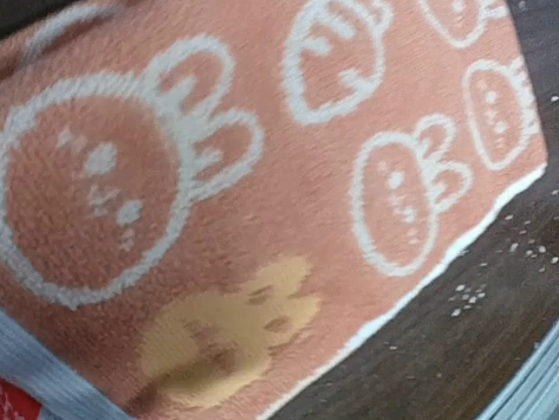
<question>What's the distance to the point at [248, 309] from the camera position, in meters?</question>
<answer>0.116 m.</answer>
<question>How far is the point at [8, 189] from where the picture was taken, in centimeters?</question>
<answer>7.5 cm.</answer>
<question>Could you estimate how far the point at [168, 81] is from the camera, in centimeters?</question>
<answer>9.5 cm.</answer>
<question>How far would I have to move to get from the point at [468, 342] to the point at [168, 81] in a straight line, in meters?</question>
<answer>0.202 m.</answer>
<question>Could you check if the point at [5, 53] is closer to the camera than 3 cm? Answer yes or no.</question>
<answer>No.</answer>
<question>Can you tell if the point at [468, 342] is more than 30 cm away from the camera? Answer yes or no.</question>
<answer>No.</answer>
